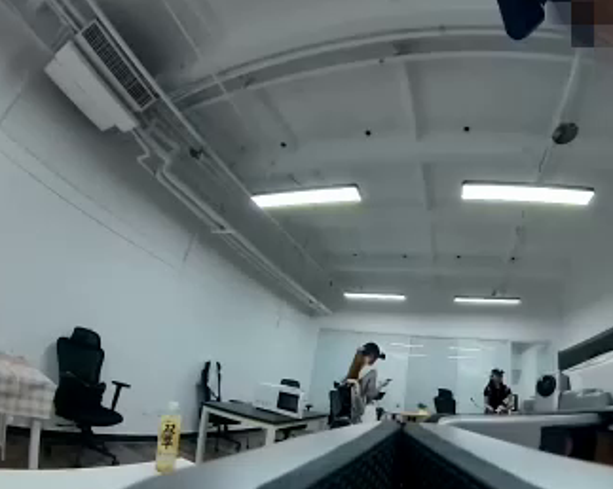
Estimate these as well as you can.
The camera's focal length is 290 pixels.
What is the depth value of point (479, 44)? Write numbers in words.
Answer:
One hundred seventy-nine centimetres.
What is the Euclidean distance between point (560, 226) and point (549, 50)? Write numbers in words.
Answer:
Two hundred seventy-two centimetres.
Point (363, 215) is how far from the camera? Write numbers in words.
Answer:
Four hundred forty-three centimetres.
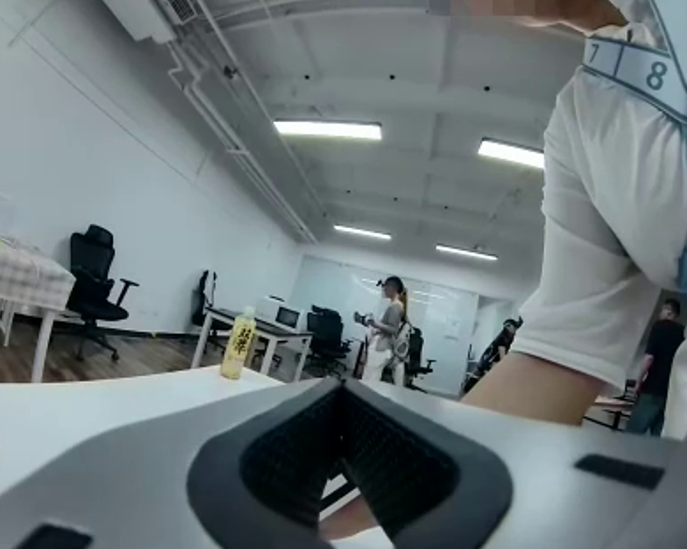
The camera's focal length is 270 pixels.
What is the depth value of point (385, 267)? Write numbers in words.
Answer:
Five hundred seventy centimetres.
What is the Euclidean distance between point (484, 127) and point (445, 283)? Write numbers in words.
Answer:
Three hundred thirty-nine centimetres.
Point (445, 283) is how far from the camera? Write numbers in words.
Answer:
Five hundred forty-nine centimetres.
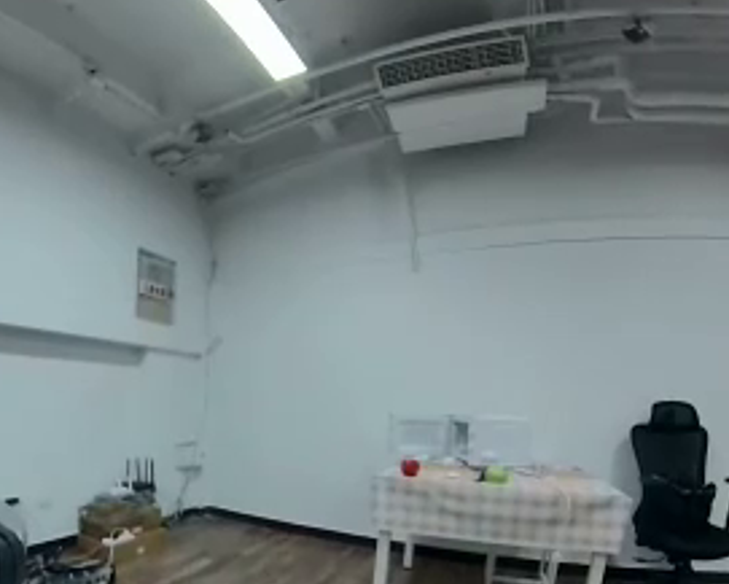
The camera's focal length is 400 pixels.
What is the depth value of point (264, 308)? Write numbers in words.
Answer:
Three hundred thirty centimetres.
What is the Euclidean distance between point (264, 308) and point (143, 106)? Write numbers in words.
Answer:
One hundred seventy-six centimetres.
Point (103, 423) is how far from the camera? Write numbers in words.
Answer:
Two hundred nineteen centimetres.
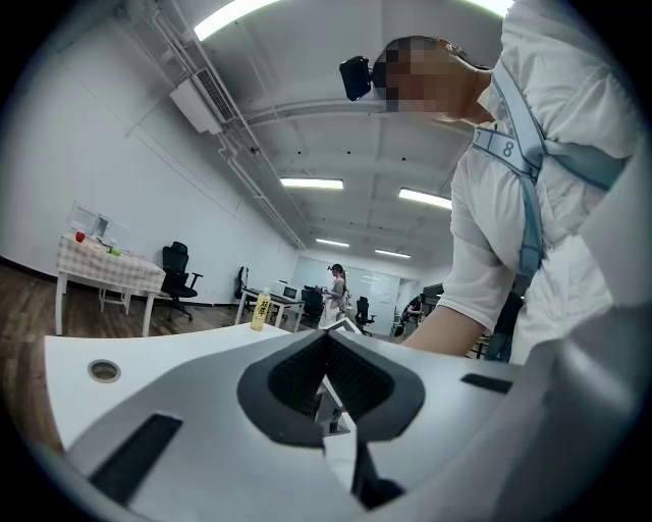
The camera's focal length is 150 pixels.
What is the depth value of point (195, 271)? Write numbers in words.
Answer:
Two hundred forty-eight centimetres.
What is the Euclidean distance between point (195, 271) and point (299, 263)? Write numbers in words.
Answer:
Three hundred seventy-five centimetres.
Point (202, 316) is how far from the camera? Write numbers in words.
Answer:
Two hundred twenty-seven centimetres.
